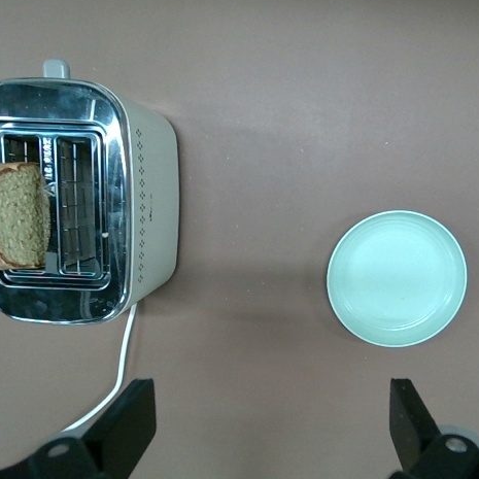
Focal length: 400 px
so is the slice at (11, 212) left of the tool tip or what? Yes.
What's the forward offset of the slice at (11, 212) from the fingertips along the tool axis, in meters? About 0.218 meters.
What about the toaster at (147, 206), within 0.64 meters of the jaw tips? Yes.
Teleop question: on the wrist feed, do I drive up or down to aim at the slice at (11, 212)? Up.
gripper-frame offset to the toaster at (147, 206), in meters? Left: 0.160 meters, then up: 0.071 meters, then forward: 0.289 meters.
